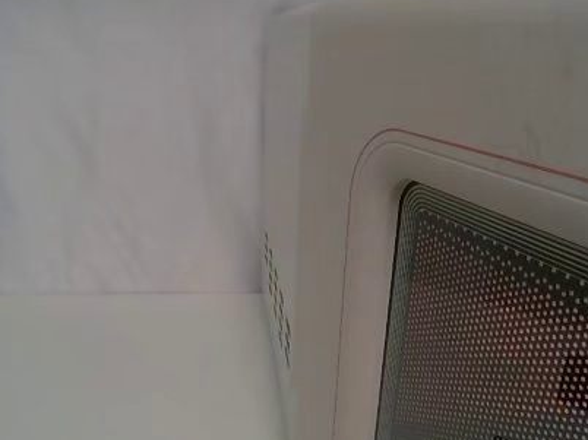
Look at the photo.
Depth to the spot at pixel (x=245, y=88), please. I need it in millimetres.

roughly 517 millimetres

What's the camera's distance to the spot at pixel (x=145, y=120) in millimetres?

roughly 518 millimetres

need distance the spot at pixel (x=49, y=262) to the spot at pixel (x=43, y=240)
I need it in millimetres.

roughly 23 millimetres

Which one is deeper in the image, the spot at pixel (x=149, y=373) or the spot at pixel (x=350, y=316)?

the spot at pixel (x=149, y=373)

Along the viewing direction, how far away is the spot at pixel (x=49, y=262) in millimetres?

roughly 554 millimetres

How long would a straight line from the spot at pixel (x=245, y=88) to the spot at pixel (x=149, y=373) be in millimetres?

roughly 254 millimetres

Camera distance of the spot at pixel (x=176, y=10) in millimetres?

roughly 490 millimetres

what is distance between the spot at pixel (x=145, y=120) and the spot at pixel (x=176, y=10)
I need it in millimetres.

roughly 95 millimetres

